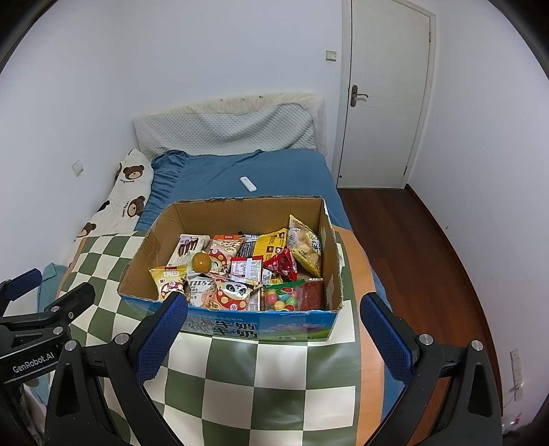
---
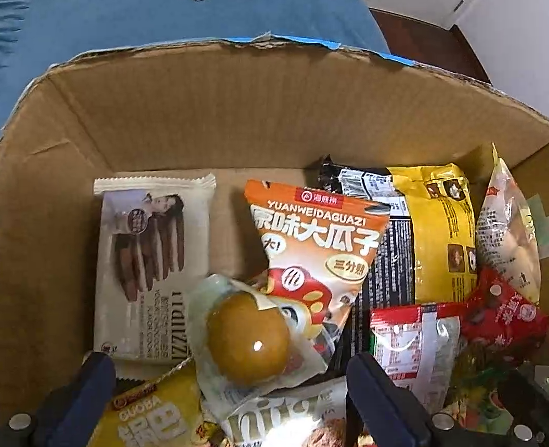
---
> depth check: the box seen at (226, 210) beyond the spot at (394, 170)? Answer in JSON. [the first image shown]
{"answer": false}
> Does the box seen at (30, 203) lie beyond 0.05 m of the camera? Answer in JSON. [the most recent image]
{"answer": true}
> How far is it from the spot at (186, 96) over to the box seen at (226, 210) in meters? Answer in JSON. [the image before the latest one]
{"answer_m": 1.41}
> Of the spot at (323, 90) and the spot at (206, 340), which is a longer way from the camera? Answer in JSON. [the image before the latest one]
{"answer": "spot at (323, 90)"}
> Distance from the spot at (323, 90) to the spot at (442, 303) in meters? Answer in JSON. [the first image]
{"answer_m": 1.78}
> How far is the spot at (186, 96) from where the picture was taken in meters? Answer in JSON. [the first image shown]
{"answer_m": 1.28}
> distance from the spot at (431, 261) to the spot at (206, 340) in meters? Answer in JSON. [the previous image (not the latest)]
{"answer_m": 1.69}
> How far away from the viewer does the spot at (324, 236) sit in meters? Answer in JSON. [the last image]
{"answer_m": 0.17}
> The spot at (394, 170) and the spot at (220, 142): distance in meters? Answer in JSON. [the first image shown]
{"answer_m": 1.66}
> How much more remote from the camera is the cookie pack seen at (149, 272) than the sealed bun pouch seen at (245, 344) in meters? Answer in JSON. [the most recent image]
{"answer_m": 0.02}
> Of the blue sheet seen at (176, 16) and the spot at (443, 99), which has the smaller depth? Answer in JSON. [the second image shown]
{"answer": "spot at (443, 99)"}
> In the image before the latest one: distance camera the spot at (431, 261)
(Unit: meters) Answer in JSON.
{"answer_m": 1.31}
